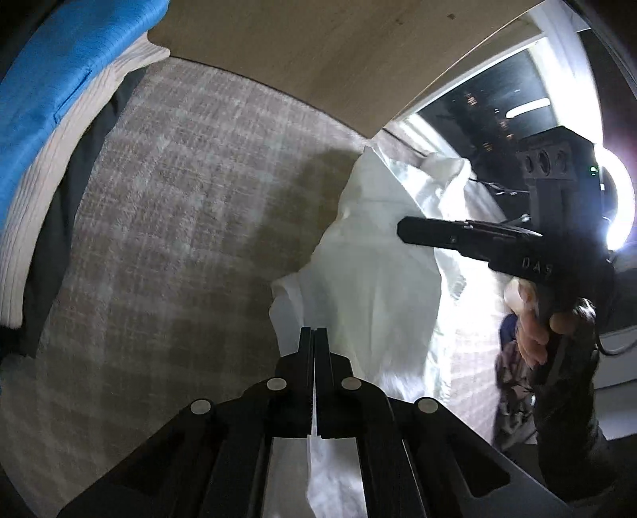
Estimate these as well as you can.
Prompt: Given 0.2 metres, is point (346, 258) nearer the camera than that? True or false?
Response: true

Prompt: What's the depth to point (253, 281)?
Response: approximately 0.159 metres

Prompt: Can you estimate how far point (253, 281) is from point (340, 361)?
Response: approximately 0.087 metres

